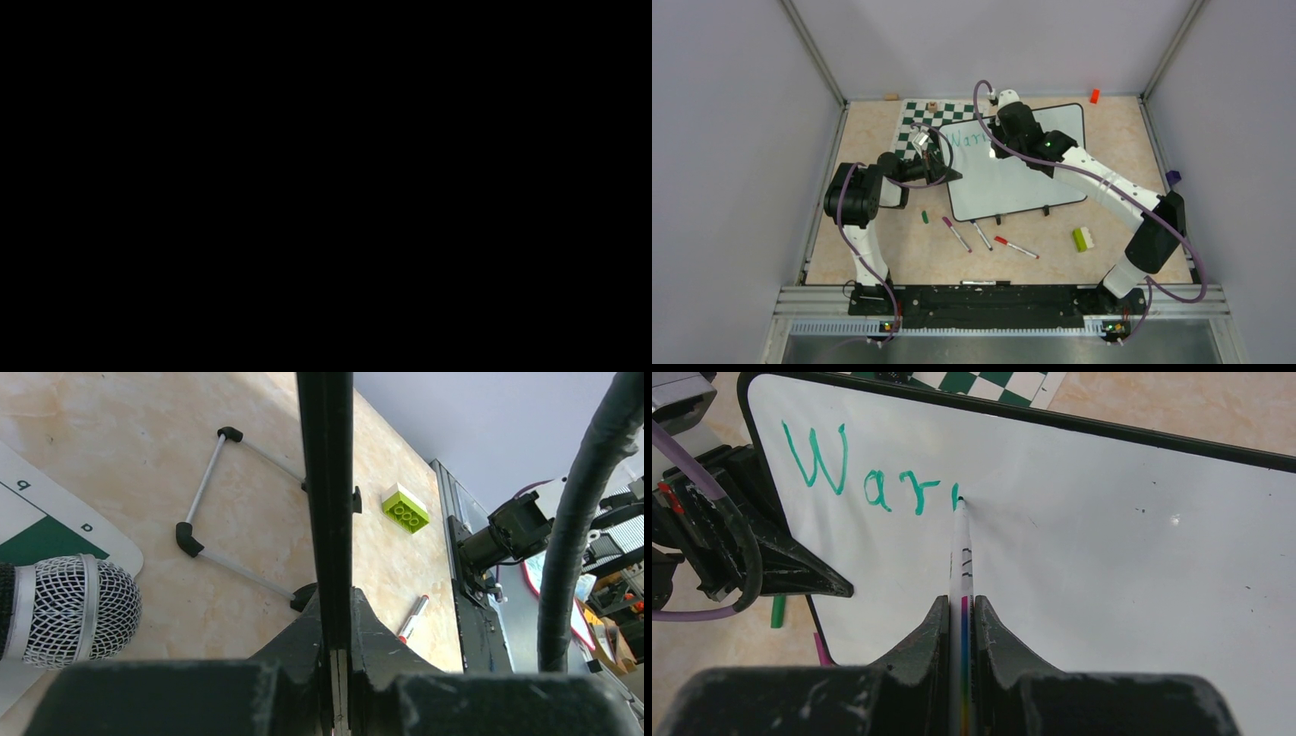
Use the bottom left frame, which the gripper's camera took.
<question>What's the range from the camera to the spot at (158, 390)? (Unit: cm) A rough figure will do. Tell me briefly.</question>
<answer>Depth: 32 cm.</answer>
<question>What's the range from the camera to the spot at (487, 452)? (Unit: cm) A rough figure will do. Tell me briefly.</question>
<answer>Depth: 81 cm.</answer>
<question>What's the range from the camera to the spot at (339, 606)? (Unit: cm) A rough figure will do. Tell me briefly.</question>
<answer>Depth: 8 cm.</answer>
<question>What's the range from the camera to the spot at (543, 462)? (Unit: cm) A rough figure will do. Tell me briefly.</question>
<answer>Depth: 80 cm.</answer>
<question>What's the range from the camera to the spot at (276, 472)? (Unit: cm) A rough figure will do. Tell me briefly.</question>
<answer>Depth: 38 cm.</answer>
